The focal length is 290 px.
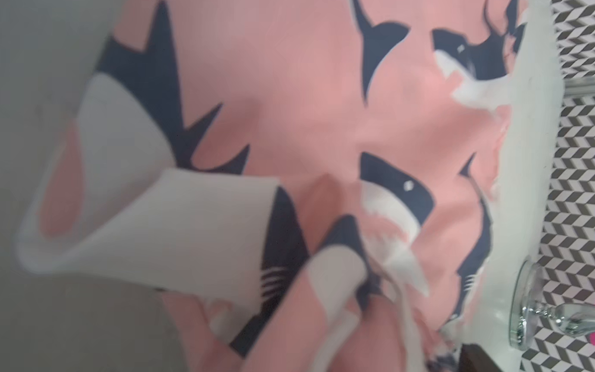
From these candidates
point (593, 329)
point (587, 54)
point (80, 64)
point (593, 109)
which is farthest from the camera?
point (593, 109)

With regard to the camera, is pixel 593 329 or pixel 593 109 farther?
pixel 593 109

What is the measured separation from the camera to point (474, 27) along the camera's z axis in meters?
0.161

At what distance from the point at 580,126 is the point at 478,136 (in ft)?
2.311

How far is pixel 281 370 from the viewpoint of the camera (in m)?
0.062

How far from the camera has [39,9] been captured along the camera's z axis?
7.1cm

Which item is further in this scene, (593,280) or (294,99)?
(593,280)

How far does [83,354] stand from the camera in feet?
0.293

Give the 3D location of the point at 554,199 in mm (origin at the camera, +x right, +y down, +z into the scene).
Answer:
(609, 30, 603)

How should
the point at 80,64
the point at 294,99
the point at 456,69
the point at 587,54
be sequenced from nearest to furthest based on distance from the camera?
the point at 80,64
the point at 294,99
the point at 456,69
the point at 587,54

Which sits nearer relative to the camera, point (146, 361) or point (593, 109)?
point (146, 361)

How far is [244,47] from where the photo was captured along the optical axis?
3.39 inches

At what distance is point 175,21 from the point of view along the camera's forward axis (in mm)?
79

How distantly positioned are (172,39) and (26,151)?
4.0 cm

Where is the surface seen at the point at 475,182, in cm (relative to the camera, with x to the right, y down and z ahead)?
(11.4, -0.2, 17.0)

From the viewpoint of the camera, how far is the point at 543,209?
1.846ft

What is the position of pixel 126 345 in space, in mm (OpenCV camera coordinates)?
(-50, 45, 96)

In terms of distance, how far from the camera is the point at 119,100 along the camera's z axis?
7.9 cm

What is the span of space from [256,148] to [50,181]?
0.159 ft

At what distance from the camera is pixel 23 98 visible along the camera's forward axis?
0.072m

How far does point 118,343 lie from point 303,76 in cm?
9.4

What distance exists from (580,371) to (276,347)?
782 millimetres

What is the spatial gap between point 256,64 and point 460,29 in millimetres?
132
